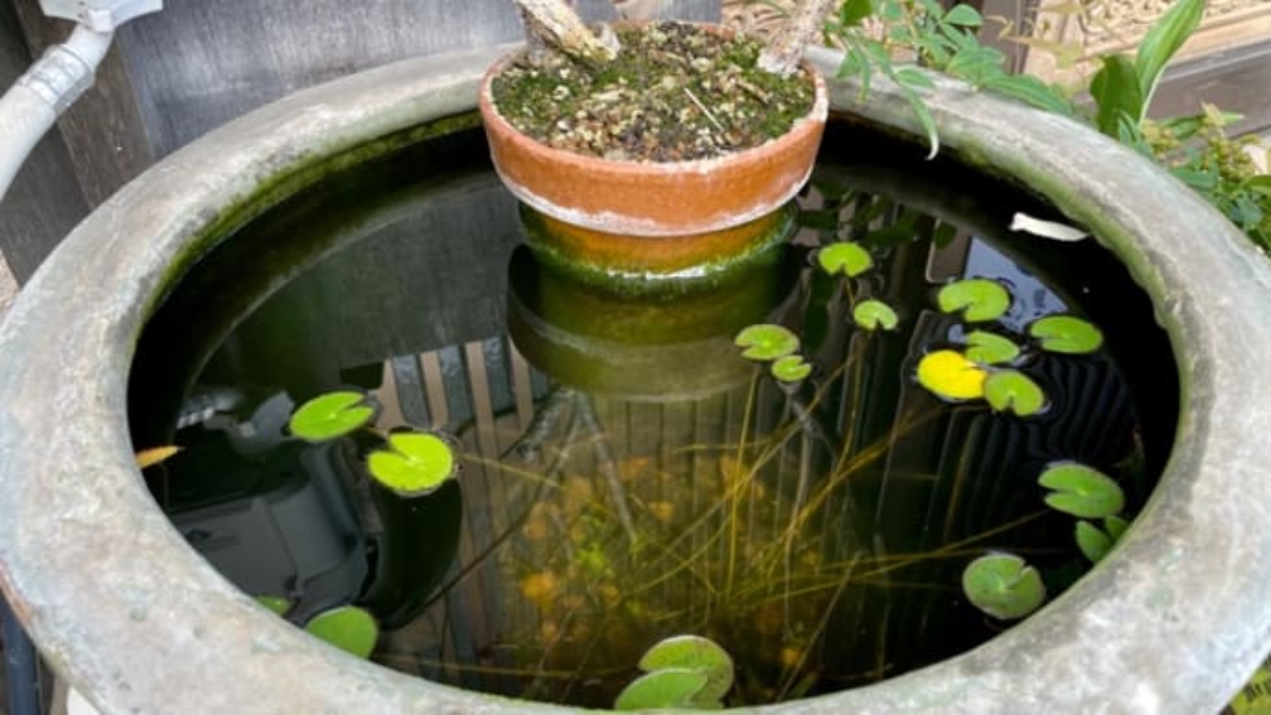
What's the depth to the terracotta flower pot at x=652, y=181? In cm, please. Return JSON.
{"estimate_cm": 83.1}
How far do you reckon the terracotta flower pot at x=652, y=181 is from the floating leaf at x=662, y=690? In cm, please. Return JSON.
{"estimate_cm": 30.0}
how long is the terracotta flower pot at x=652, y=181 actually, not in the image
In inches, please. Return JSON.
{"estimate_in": 6.9}
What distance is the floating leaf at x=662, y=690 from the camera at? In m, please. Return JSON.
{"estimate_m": 0.658}
